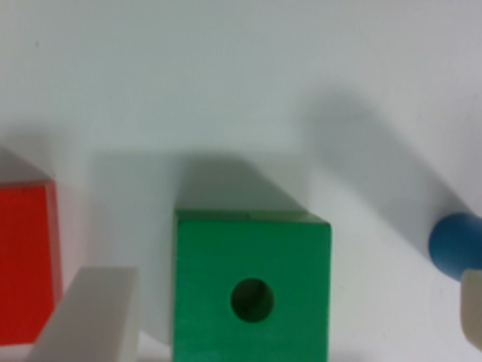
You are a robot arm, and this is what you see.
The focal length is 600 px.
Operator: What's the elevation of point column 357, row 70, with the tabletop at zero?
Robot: 0.0 centimetres
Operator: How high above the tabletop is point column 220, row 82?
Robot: 0.0 centimetres
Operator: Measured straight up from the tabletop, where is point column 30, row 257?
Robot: 2.8 centimetres
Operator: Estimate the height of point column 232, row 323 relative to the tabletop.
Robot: 3.1 centimetres
